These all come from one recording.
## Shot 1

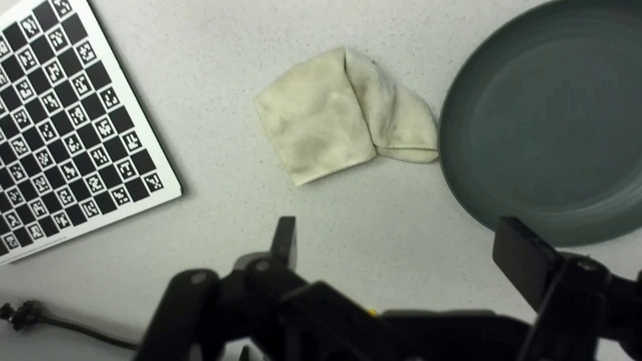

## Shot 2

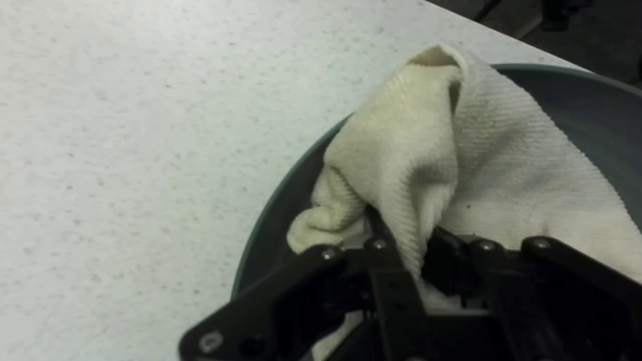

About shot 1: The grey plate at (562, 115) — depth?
38.7 centimeters.
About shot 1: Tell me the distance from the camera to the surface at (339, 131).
41.7 centimeters.
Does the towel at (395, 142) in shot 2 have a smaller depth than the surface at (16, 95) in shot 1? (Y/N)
Y.
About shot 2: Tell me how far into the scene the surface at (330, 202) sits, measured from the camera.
17.5 centimeters.
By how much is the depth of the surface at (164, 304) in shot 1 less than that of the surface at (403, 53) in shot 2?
9.8 centimeters.
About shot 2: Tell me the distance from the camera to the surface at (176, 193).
19.9 centimeters.
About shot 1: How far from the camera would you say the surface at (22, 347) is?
62.1 centimeters.
